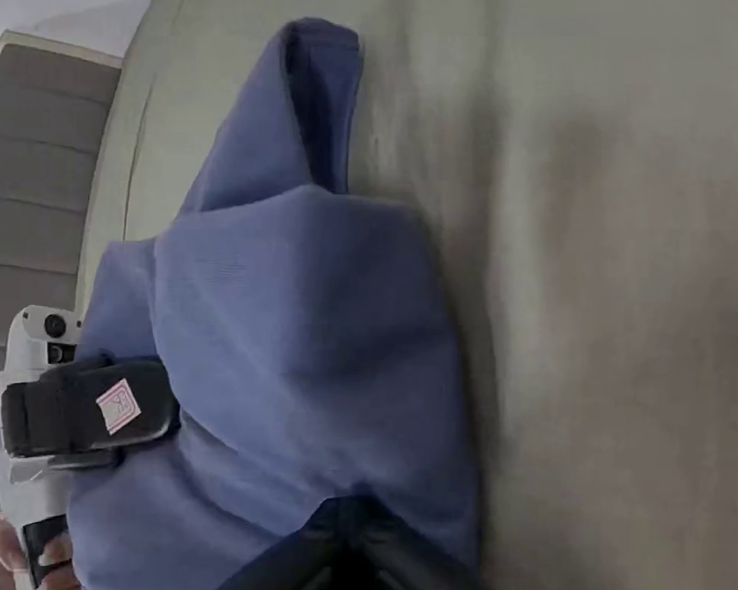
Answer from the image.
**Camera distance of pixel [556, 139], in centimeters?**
8.2 centimeters.

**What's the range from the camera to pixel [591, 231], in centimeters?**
7.6 centimeters.

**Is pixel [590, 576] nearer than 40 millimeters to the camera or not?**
Nope.

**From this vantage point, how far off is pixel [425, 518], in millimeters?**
85 millimeters.

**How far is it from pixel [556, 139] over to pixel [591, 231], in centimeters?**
2.2 centimeters.

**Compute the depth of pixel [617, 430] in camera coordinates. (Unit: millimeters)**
67 millimeters.

